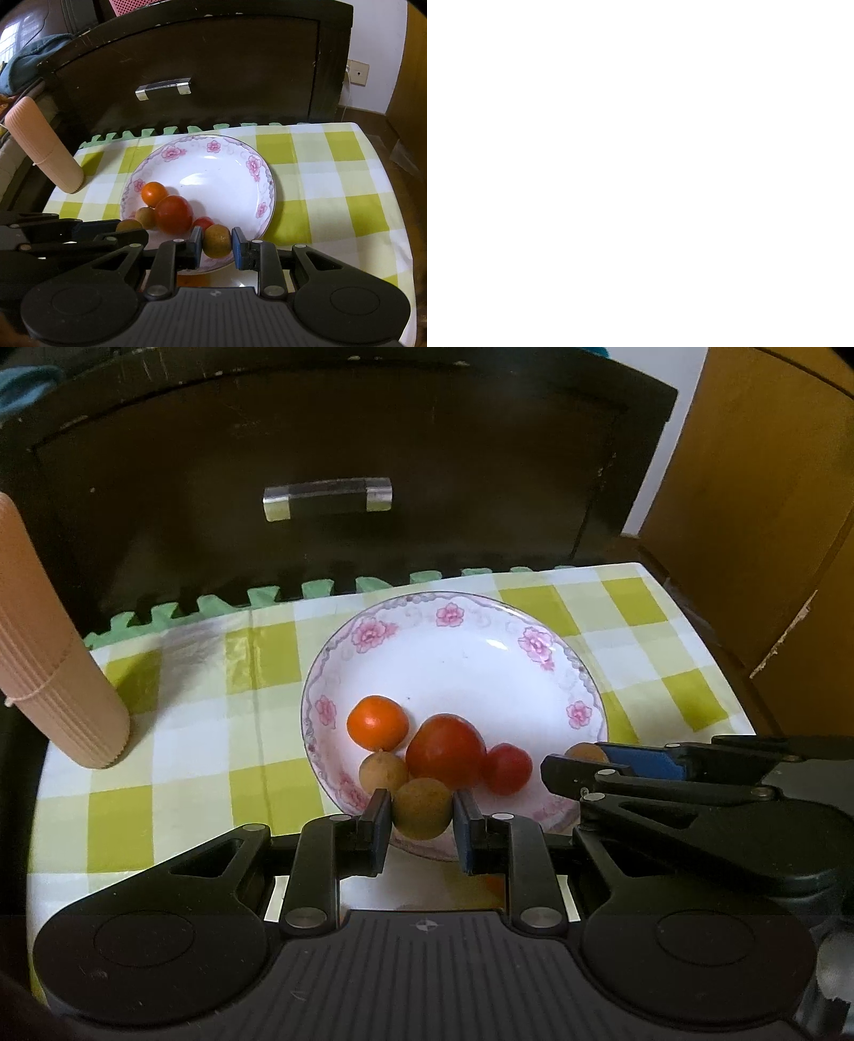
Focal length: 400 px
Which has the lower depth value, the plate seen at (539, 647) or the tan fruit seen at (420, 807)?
It looks like the tan fruit is nearer.

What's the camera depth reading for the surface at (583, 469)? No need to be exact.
The depth is 27 centimeters.

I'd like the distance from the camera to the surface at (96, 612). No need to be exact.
It's roughly 26 centimeters from the lens.

